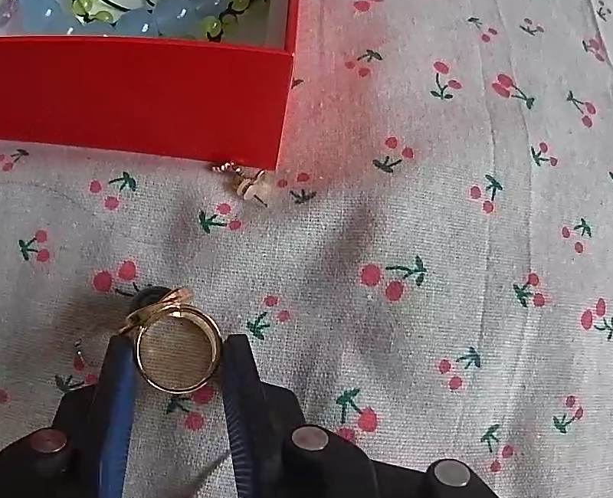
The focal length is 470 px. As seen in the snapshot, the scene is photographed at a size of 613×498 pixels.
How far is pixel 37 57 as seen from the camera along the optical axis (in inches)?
3.67

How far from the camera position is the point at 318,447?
0.078 m

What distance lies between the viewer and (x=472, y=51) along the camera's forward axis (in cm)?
16.2

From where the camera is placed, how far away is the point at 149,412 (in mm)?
118

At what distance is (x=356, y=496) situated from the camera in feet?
0.223

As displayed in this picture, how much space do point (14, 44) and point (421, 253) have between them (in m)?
0.122

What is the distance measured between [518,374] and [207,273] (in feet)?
0.327

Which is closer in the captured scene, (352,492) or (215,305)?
(352,492)

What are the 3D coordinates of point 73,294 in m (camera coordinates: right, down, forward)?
(-0.067, 0.014, 0.125)

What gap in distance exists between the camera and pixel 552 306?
13.6 cm

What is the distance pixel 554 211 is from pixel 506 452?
77 mm

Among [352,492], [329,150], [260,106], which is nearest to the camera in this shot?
[352,492]

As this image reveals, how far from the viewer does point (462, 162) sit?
0.145m

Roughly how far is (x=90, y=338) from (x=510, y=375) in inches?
4.93

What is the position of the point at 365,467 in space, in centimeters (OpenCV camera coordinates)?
(1.2, 3.7, 7.4)

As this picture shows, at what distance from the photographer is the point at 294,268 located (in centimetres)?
13.3

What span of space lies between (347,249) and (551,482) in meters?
0.100

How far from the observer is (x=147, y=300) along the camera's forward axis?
0.128 metres

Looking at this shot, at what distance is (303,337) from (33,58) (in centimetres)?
10.1

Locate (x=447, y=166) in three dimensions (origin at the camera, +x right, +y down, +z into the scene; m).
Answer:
(0.046, -0.025, 0.144)

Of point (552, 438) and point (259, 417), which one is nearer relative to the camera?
point (259, 417)

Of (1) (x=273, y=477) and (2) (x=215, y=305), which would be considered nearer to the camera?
(1) (x=273, y=477)

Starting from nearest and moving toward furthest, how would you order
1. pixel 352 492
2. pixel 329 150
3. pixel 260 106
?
pixel 352 492 → pixel 260 106 → pixel 329 150
